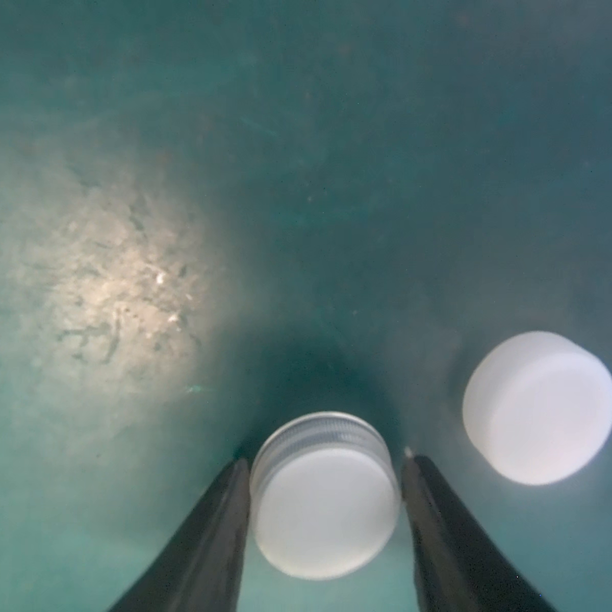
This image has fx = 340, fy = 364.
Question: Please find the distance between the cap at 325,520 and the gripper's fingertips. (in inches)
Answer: 0.5 inches

